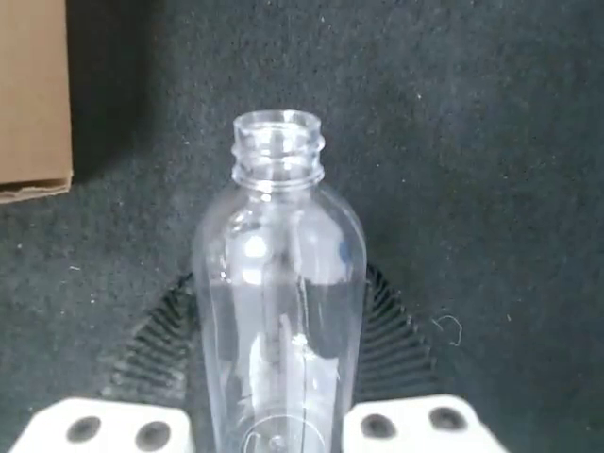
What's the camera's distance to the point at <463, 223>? 16.0 centimetres
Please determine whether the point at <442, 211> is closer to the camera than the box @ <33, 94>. no
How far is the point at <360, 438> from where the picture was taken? 7.6 centimetres
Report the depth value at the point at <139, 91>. 15.2 centimetres
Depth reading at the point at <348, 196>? 15.8 centimetres
